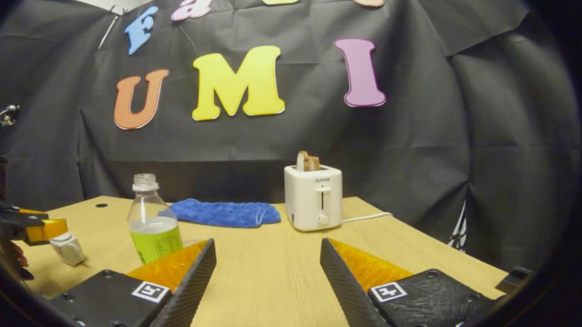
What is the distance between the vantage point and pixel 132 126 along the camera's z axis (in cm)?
70.4

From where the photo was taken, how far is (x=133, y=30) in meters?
0.72

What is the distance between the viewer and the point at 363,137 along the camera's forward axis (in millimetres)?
667

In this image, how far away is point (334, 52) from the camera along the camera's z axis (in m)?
0.64

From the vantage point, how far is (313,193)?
469mm

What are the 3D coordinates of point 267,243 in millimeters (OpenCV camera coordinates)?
(-49, 206, 437)

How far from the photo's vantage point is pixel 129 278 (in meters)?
0.06

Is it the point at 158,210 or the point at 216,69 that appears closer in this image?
the point at 158,210

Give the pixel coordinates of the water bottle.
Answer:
[151, 226]

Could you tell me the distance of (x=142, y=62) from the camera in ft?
2.36

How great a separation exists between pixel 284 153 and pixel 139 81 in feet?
2.61

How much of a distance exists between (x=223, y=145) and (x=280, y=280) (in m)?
0.55

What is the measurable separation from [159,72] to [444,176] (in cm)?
129.1

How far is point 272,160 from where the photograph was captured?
0.69m

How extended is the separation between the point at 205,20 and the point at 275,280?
3.775 ft

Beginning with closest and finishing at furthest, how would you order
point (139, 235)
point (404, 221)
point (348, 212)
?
point (139, 235) < point (348, 212) < point (404, 221)

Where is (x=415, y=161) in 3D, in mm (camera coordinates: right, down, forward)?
(450, 0, 649)

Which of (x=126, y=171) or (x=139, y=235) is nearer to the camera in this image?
(x=139, y=235)
